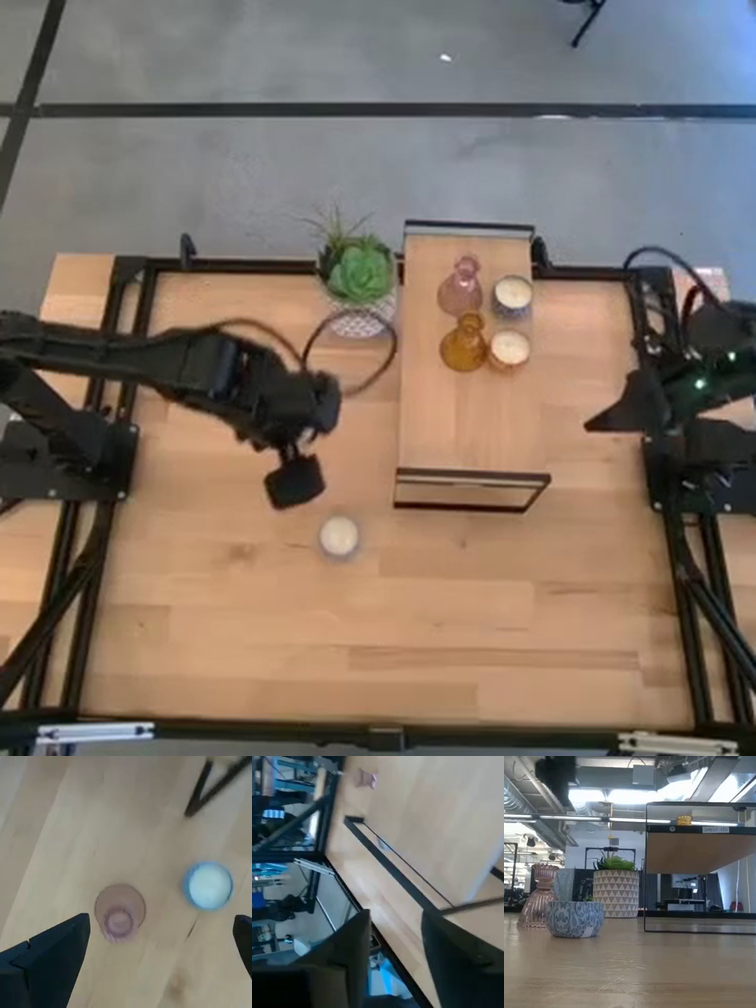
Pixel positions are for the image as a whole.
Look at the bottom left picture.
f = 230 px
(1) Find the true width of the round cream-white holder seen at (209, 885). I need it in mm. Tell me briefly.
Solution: The real width of the round cream-white holder seen at (209, 885) is roughly 64 millimetres.
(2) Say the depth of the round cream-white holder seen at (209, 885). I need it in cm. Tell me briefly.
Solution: The round cream-white holder seen at (209, 885) appears at a camera distance of 29.2 centimetres.
